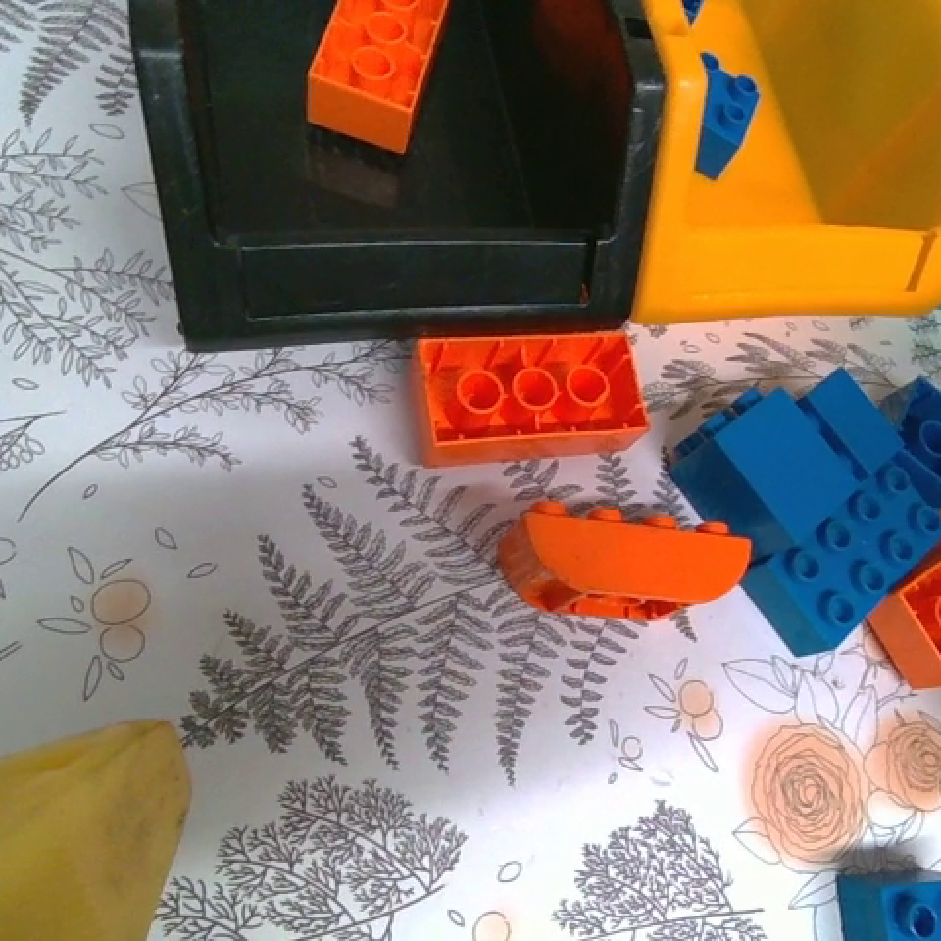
Q: Which way do you shift the gripper sideways to widen the gap between it and the orange-yellow bin seen at (845, 204)?
A: left
Q: is the robot's gripper to the right of the blue brick seen at (814, 589)? Return a boolean.
A: false
Q: in the photo, does the orange-yellow bin seen at (845, 204) have to go down or up to get to the blue brick seen at (814, 589)?
A: down
